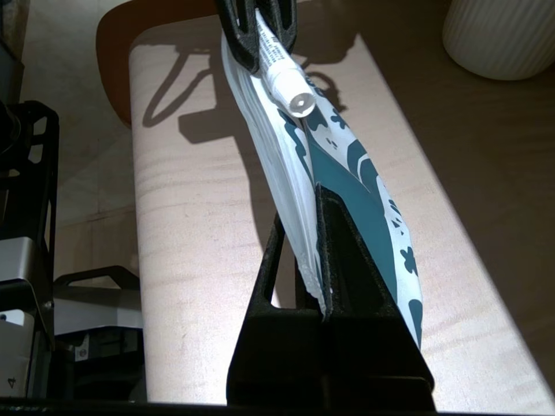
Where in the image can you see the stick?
(284, 81)

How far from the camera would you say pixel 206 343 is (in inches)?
8.30

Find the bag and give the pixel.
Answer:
(345,197)

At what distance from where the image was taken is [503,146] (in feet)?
0.880

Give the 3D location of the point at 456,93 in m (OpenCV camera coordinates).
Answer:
(0.142, -0.091, 0.295)

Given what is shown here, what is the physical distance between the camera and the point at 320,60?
1.049ft

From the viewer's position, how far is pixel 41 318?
0.424 m

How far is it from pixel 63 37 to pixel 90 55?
197 mm

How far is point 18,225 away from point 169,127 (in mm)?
284

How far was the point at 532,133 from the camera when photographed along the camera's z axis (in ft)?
0.896

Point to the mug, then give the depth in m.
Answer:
(514, 34), 0.262 m

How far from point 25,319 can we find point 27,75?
1434 millimetres

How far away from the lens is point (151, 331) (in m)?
0.224

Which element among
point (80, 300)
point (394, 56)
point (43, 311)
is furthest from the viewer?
point (80, 300)

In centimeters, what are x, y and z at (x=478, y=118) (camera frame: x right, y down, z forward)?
(15.3, -6.8, 28.2)

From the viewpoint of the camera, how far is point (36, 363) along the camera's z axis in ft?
1.299

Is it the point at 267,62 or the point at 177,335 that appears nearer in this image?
the point at 267,62

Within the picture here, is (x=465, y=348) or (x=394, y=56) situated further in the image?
(x=394, y=56)

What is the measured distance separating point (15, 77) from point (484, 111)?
165.7 cm

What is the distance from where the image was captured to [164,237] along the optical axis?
0.248m
